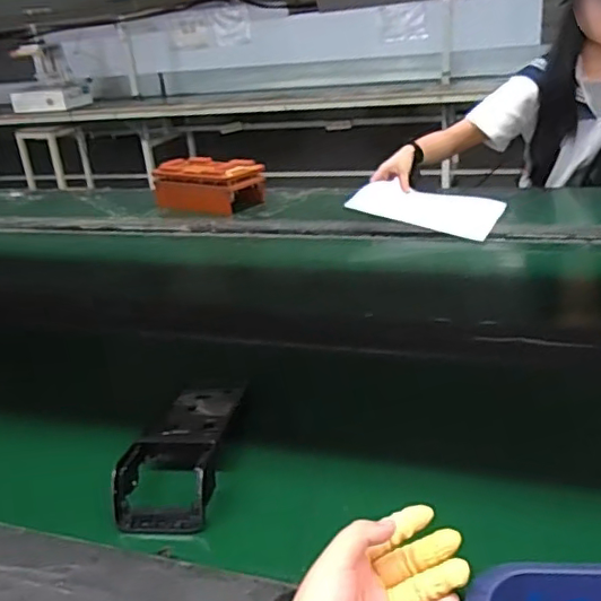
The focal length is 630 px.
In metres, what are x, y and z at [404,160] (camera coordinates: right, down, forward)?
(0.222, -0.296, 1.337)

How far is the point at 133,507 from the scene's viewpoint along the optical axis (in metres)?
0.53

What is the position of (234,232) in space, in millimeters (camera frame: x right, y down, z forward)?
(-133, -138, 1269)

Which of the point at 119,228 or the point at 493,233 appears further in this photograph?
the point at 119,228

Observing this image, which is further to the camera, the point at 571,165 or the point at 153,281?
the point at 571,165

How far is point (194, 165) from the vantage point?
4.906ft

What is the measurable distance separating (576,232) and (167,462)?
2.792 ft

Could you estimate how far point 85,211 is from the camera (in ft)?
5.08

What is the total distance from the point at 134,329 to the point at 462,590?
640mm

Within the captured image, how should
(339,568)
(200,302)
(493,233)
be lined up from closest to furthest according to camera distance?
(339,568) < (200,302) < (493,233)

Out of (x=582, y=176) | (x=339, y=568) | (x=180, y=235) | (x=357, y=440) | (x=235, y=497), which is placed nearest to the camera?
(x=339, y=568)

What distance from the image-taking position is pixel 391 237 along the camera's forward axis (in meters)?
1.18

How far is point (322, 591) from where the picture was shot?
35.6 centimetres

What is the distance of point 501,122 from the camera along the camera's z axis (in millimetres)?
1481

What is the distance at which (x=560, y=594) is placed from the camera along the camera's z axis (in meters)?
0.40

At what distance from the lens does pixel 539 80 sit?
1.46 metres

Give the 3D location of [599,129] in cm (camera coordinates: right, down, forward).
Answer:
(66.0, -37.8, 139.1)

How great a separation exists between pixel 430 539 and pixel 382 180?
98.7 cm

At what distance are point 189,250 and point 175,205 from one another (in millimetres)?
302

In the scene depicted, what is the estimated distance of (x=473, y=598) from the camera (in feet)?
1.28

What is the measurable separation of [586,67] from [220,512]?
52.84 inches

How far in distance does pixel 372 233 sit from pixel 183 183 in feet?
1.71

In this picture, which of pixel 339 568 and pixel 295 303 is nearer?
pixel 339 568
